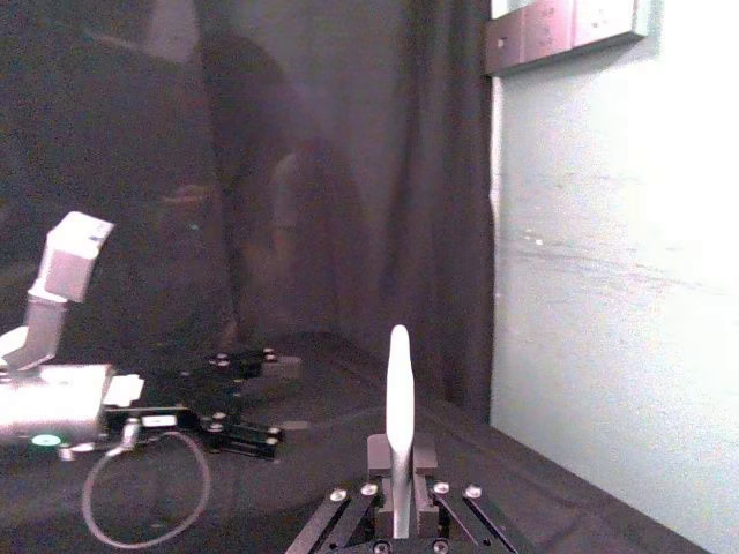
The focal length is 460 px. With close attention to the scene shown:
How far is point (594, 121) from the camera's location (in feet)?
2.317

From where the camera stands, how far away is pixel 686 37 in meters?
0.588

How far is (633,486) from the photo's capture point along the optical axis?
2.366 feet

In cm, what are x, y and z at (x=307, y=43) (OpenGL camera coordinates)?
(-10.5, 40.7, -78.1)

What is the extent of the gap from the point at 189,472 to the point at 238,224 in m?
0.465

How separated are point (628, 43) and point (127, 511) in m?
0.837

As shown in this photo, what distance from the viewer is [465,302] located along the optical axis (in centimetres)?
89.5

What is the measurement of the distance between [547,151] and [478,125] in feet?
0.459

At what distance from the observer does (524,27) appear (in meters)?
0.749

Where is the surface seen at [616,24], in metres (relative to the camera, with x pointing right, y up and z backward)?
(0.343, 0.352, -0.624)

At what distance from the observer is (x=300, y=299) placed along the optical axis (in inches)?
35.19

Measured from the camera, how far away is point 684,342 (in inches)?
24.95

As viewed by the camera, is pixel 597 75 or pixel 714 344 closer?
pixel 714 344

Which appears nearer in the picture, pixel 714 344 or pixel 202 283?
pixel 714 344

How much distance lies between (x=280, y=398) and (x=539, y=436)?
0.535 meters

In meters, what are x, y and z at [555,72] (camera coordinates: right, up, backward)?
(0.311, 0.344, -0.751)

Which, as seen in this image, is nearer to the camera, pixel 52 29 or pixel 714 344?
pixel 714 344

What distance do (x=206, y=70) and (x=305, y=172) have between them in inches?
9.01

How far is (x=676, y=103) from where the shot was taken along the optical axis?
0.607m

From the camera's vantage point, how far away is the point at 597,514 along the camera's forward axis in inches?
15.23

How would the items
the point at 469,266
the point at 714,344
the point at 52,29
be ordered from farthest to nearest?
the point at 469,266
the point at 52,29
the point at 714,344

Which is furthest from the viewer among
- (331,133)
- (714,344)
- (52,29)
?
(331,133)

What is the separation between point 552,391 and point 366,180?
52.2cm
